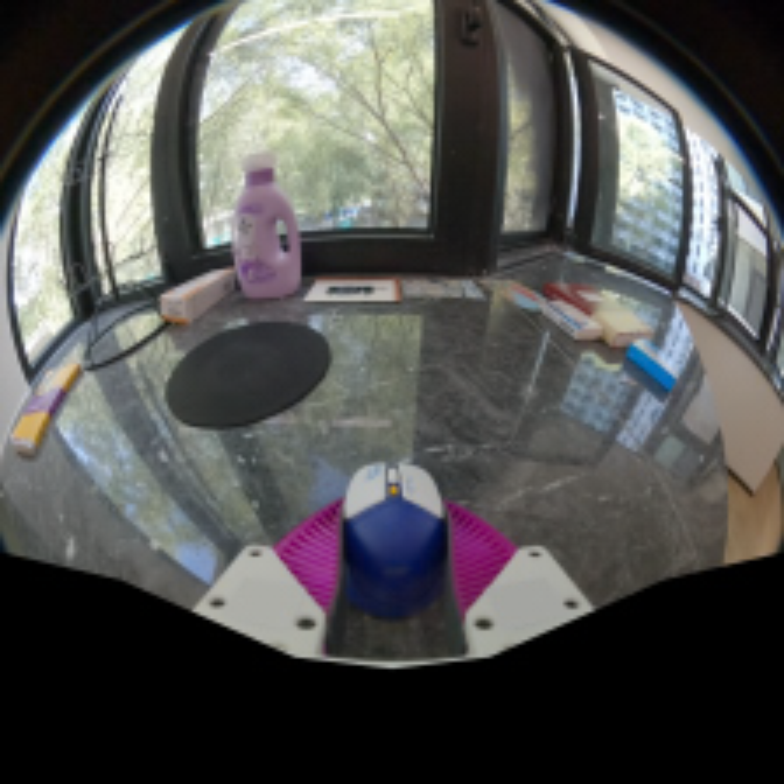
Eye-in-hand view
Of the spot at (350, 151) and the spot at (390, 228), the spot at (390, 228) is lower.
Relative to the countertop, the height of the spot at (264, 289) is 20 millimeters.
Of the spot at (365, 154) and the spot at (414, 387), the spot at (365, 154) is higher.
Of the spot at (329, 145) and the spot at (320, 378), the spot at (329, 145) is higher.
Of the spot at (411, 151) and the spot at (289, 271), the spot at (289, 271) is lower.
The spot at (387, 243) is 69 millimeters above the countertop.
